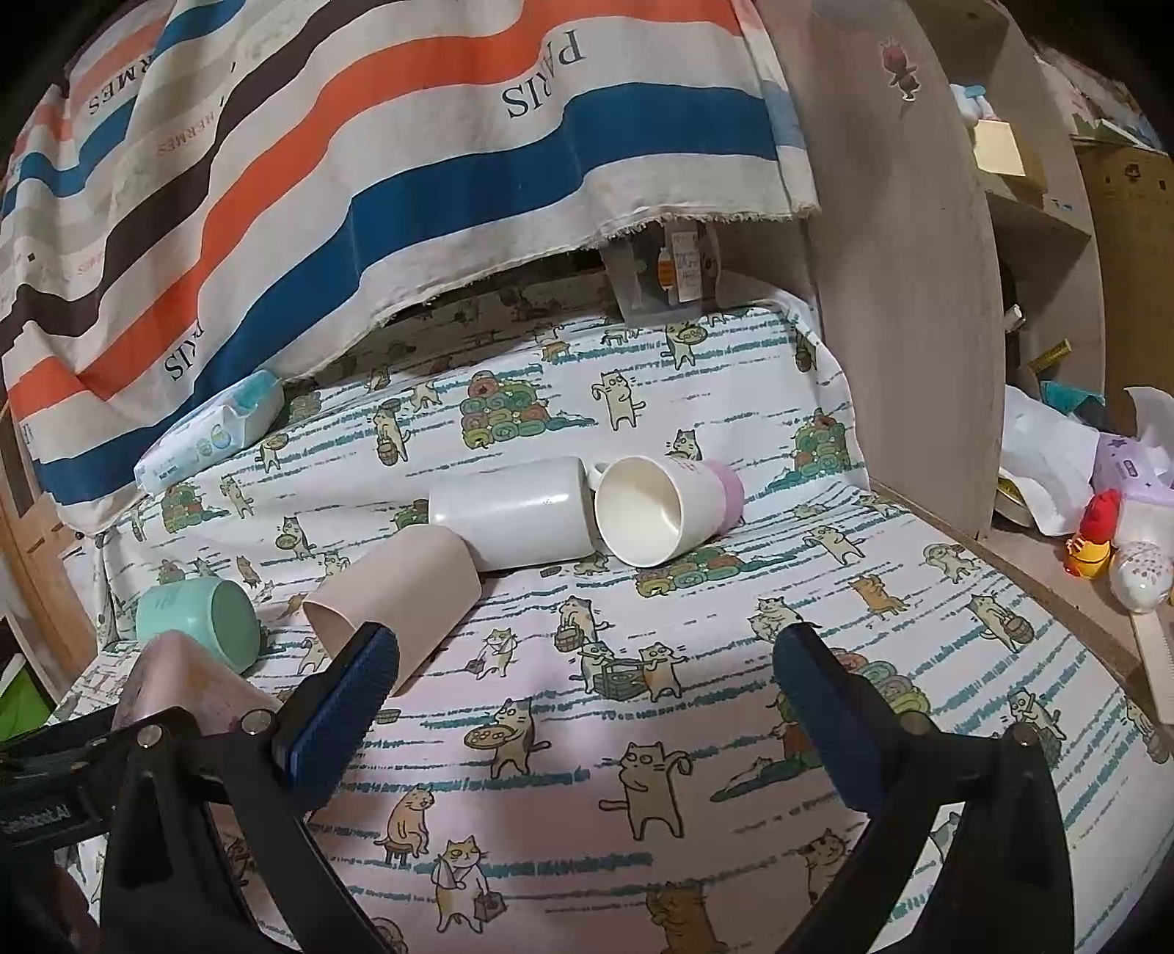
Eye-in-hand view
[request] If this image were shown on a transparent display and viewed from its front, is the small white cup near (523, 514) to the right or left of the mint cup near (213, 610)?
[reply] right
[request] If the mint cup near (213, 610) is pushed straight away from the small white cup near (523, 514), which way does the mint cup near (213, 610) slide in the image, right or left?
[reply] left
